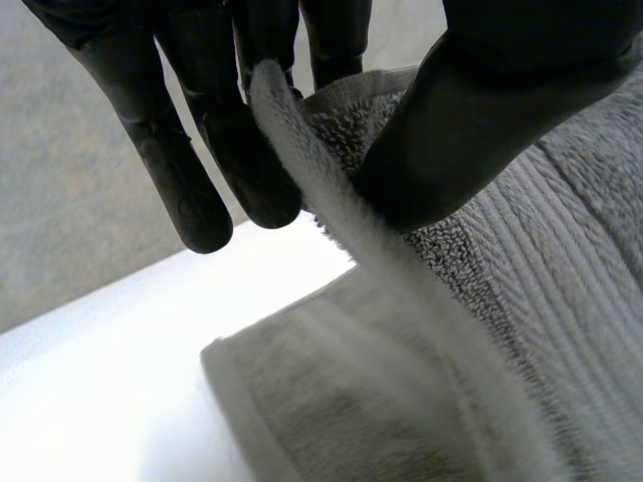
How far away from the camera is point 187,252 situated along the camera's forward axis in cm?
58.5

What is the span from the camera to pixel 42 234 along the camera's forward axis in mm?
520

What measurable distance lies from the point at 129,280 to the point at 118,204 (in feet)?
0.360

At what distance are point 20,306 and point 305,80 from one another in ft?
1.770

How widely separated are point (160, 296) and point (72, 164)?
0.235m

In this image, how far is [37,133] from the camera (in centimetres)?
49.8

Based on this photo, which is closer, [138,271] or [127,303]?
[127,303]

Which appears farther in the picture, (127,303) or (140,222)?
(140,222)

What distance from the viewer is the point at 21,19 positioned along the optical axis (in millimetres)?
467

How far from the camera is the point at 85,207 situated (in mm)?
538

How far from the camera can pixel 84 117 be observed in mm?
519

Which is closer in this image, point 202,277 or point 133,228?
point 202,277

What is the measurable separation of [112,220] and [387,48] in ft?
1.846

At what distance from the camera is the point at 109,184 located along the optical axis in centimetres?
54.7

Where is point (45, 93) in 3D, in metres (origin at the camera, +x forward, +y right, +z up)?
(0.494, -0.350, 0.191)

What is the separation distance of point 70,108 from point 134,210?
5.96 inches

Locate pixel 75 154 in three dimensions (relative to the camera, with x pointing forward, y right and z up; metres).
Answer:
(0.522, -0.329, 0.121)

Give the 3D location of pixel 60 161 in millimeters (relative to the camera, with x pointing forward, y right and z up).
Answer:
(515, -345, 110)

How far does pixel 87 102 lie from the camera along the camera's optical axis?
0.518m

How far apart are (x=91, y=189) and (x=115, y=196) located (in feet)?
0.097

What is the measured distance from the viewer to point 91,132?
0.526 m
